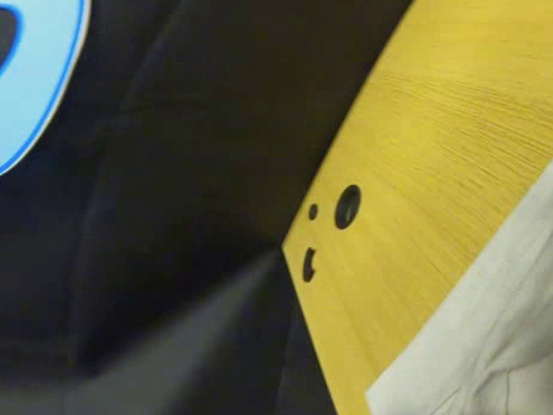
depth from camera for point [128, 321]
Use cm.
50.5 centimetres
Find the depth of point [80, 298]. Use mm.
449 millimetres
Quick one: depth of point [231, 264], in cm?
57.6 centimetres
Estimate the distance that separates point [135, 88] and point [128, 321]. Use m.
0.358 metres
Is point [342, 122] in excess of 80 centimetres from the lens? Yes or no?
No
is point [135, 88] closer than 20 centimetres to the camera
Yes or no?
No
